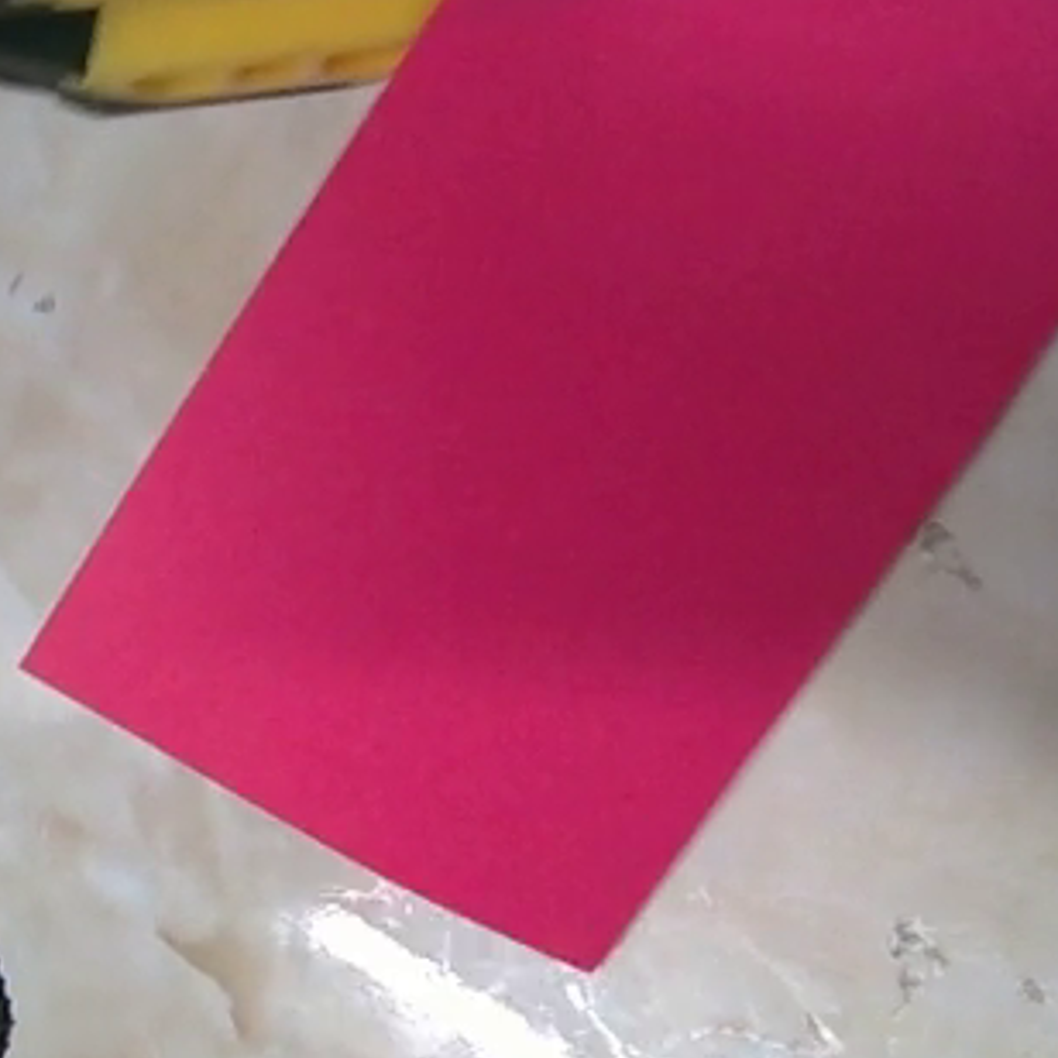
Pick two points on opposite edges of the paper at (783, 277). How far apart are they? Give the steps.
Real span ≈ 9.2 cm
Opposite edges: (424, 45), (998, 416)
Span in the image = √((998 − 424)² + (416 − 45)²) = 683 px
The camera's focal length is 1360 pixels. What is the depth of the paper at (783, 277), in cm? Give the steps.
Depth = focal length × real span / span in the image = 1360 × 9.2 / 683 = 18.3 cm
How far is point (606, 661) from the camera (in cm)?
18.8
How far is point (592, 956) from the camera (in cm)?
19.9
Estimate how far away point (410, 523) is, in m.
0.179
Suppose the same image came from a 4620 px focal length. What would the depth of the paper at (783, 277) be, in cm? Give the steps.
Depth = focal length × real span / span in the image = 4620 × 9.2 / 683 = 62.2 cm
